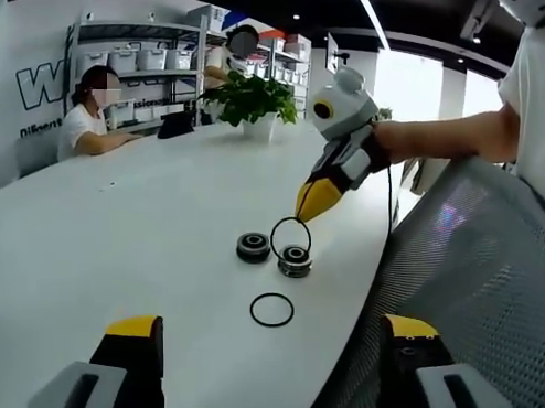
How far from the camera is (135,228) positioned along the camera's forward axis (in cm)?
32.8

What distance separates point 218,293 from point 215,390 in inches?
4.36

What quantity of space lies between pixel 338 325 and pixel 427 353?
158 millimetres

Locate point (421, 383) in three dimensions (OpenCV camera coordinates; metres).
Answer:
(0.046, 0.055, 0.044)

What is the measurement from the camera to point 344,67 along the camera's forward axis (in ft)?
0.789

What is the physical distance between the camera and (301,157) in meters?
0.765

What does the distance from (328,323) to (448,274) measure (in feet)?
0.421

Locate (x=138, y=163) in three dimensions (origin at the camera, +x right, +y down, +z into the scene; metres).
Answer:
(-0.423, -0.130, 0.643)

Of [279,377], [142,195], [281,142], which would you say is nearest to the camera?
[279,377]

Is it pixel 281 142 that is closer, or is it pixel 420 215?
pixel 420 215

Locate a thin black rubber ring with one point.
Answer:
[290, 234]

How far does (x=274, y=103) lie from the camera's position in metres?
0.885

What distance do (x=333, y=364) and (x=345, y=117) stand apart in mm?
258

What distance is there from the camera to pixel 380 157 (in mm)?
273

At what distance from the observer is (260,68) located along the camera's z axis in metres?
3.375

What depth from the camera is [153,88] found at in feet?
8.316

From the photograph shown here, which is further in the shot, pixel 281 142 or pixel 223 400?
pixel 281 142

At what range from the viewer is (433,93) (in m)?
4.048
